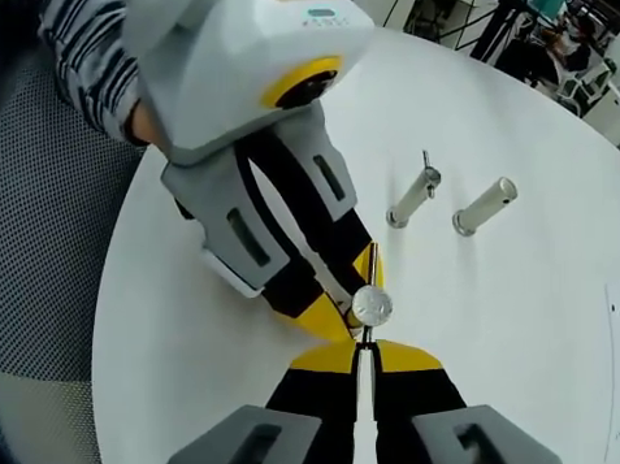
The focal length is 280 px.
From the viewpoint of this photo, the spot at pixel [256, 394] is 15 cm away.
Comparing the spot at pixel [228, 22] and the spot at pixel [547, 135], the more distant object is the spot at pixel [547, 135].
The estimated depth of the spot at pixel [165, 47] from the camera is 6 cm.
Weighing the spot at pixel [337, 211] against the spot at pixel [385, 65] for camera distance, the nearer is the spot at pixel [337, 211].
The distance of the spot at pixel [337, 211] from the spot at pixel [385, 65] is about 28 cm.
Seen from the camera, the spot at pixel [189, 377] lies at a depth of 15 cm.
